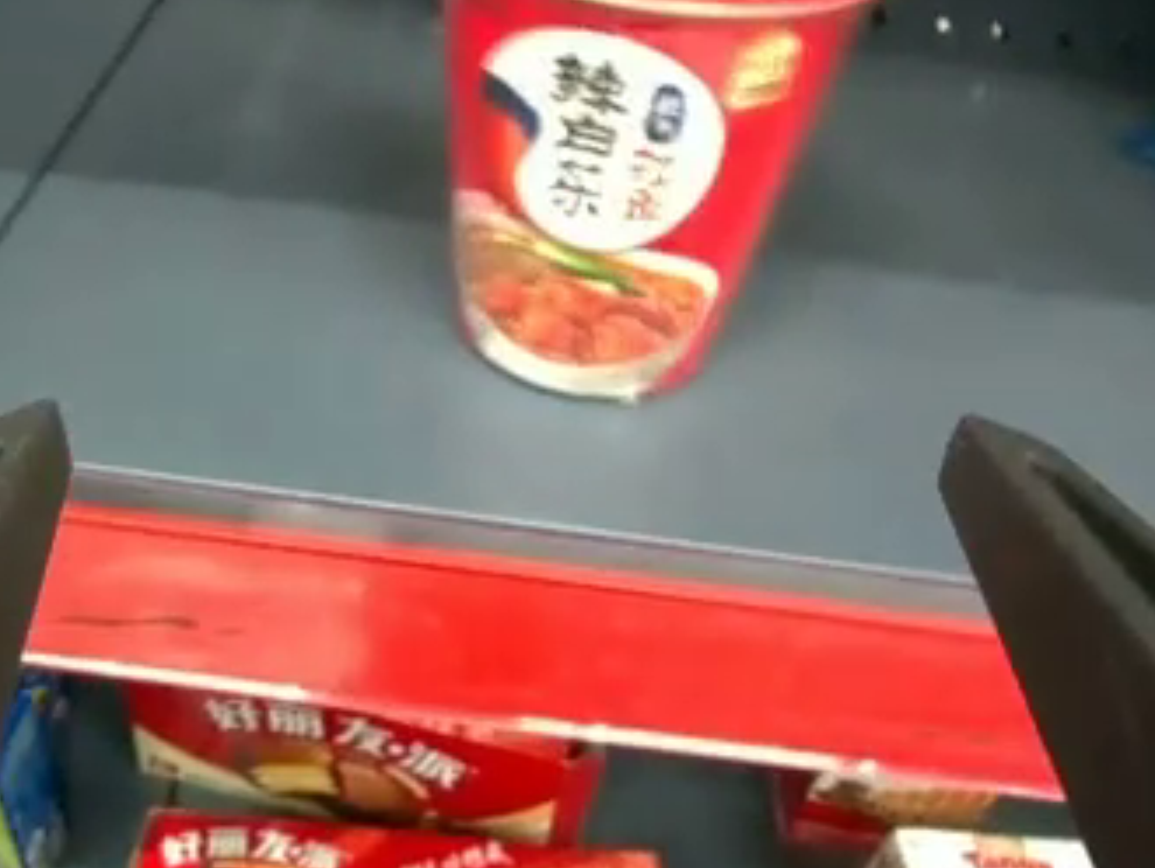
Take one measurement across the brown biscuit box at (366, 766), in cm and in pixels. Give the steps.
Actual span ≈ 24.7 cm
Edges: (138, 738), (590, 795)
Span in pixels = √((590 - 138)² + (795 - 738)²) = 456 px
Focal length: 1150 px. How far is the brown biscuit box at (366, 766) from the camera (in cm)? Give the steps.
Distance = focal length × actual span / span in pixels = 1150 × 24.7 / 456 = 62.3 cm
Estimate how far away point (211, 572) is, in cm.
26.3
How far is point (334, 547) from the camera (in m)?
0.259
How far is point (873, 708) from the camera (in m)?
0.262
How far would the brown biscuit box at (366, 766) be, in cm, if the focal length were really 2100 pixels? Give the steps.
Distance = focal length × actual span / span in pixels = 2100 × 24.7 / 456 = 113.8 cm
